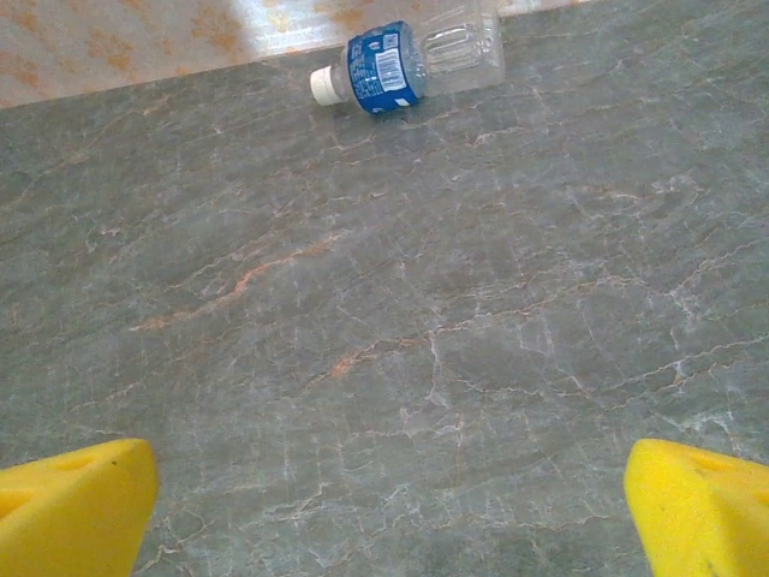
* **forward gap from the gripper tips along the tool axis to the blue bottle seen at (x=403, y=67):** 12.9 inches
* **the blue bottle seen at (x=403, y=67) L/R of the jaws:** Right
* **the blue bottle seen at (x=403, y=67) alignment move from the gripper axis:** Right 0.4 inches, then up 2.6 inches
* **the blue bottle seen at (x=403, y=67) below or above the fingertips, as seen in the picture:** Above
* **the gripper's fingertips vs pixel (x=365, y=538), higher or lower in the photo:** Higher
